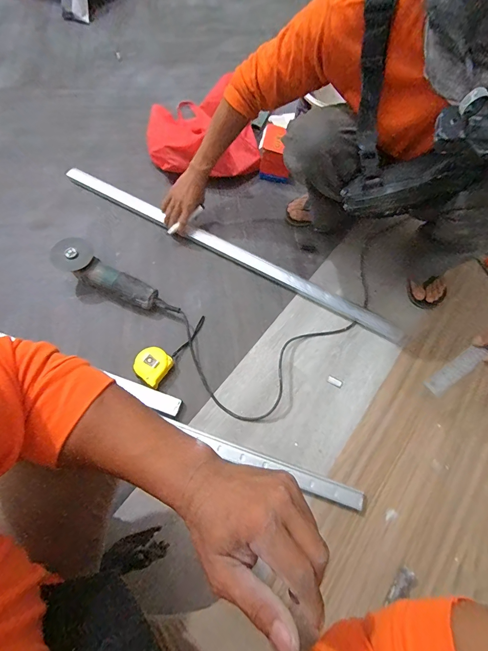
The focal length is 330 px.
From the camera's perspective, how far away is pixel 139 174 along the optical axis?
1.13 m

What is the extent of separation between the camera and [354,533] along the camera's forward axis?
671 mm

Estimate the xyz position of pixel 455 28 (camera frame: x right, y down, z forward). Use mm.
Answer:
(224, -314, 349)

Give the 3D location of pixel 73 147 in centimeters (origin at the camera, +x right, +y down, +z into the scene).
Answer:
(-58.6, -60.9, 113.4)

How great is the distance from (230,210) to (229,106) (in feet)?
0.97

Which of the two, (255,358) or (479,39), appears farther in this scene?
(255,358)

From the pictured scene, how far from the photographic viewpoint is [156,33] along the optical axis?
1367mm

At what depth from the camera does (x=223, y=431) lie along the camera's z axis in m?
0.74

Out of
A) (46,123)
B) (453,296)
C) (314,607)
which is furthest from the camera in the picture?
(46,123)

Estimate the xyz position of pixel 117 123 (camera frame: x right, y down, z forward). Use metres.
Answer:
(-0.459, -0.729, 1.195)

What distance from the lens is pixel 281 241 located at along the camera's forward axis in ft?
3.19

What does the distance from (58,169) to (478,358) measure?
4.167 feet

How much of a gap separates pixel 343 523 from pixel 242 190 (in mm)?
927

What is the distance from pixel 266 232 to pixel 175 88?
2.311 ft

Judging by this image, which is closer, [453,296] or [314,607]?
[314,607]

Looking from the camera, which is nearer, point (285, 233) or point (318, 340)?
point (318, 340)

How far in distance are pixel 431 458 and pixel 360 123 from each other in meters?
0.71

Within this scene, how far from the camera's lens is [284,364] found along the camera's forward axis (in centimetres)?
80.4

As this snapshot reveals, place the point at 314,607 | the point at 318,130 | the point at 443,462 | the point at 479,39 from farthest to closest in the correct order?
the point at 443,462 > the point at 318,130 > the point at 479,39 > the point at 314,607

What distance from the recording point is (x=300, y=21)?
22.75 inches

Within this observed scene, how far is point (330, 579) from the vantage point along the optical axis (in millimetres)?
639

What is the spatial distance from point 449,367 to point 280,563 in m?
0.66

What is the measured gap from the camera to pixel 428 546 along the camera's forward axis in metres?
0.66
